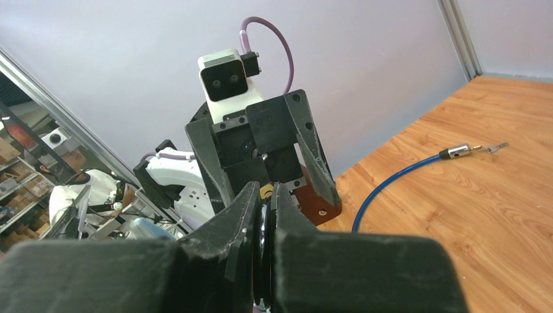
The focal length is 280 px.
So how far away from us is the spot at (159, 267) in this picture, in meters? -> Looks like 0.032m.
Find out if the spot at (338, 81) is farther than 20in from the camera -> Yes
